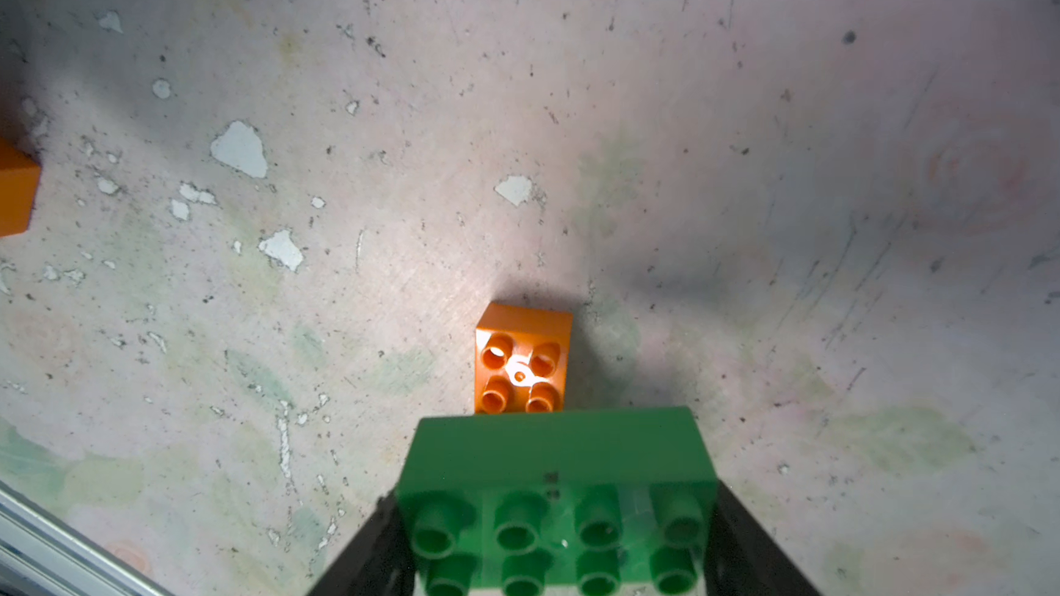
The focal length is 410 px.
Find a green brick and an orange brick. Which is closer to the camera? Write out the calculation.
Green brick: at (539, 501), depth ≈ 8.0 cm
Orange brick: at (523, 337), depth ≈ 13.7 cm
Depths: 8.0 < 13.7
Closer: green brick
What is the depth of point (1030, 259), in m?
0.132
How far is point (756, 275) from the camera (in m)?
0.144
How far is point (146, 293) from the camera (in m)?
0.175
